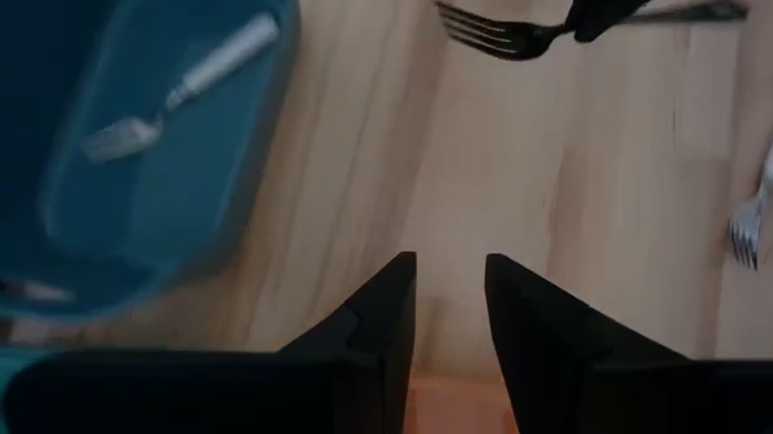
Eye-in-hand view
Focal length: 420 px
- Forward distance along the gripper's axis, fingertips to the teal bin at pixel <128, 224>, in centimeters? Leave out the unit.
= 19.0
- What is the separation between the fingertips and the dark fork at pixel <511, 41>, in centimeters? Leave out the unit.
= 15.1
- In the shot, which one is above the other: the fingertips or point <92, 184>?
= point <92, 184>
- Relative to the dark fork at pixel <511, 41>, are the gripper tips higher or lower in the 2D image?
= lower
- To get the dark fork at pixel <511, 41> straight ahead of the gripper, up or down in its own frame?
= up
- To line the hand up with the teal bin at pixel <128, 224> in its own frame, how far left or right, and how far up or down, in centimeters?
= 22.8 to the left / 6.6 down
